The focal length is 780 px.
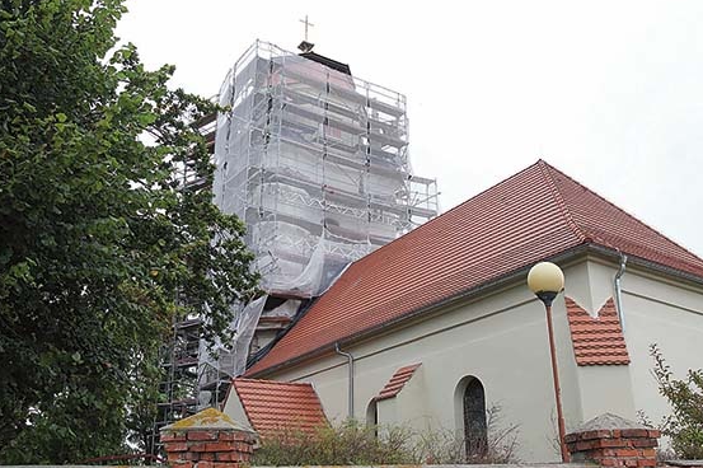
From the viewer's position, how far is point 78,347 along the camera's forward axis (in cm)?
902

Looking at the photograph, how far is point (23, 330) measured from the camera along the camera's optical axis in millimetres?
8848

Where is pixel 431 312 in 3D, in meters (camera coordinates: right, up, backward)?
(1.58, -1.54, -15.44)

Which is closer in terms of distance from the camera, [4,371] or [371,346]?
[4,371]

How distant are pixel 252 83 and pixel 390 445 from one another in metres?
17.9

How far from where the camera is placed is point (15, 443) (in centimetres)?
1639

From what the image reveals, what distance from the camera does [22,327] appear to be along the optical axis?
29.0 feet

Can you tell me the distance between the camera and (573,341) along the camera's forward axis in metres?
12.3

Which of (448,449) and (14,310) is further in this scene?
(448,449)

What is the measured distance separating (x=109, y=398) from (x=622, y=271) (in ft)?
27.0

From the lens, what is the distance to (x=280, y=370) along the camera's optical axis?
20.9 metres

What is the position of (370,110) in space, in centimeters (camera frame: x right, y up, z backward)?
(69, 451, -2855)

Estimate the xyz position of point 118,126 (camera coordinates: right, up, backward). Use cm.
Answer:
(-259, 120, -876)

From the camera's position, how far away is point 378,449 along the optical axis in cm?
1067

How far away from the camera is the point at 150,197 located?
8.87 meters

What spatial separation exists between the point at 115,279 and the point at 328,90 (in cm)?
1983

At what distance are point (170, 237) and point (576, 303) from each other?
6.66 m

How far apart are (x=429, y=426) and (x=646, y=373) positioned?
435 cm

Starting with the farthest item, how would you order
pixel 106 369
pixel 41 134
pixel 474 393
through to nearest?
pixel 474 393 > pixel 106 369 > pixel 41 134

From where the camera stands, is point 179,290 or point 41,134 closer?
point 41,134

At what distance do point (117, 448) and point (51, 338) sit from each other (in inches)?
312

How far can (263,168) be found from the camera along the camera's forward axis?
24566 mm

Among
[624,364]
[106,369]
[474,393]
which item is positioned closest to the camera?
[106,369]
